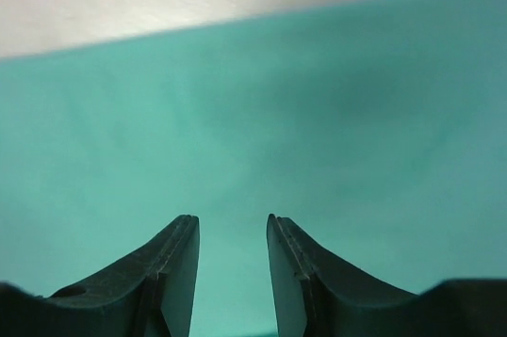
how much distance between gripper fingers and the teal cloth at (372, 120)
Reply in plain English. From the end effector fingertips to the teal cloth at (372, 120) it is 112 millimeters.
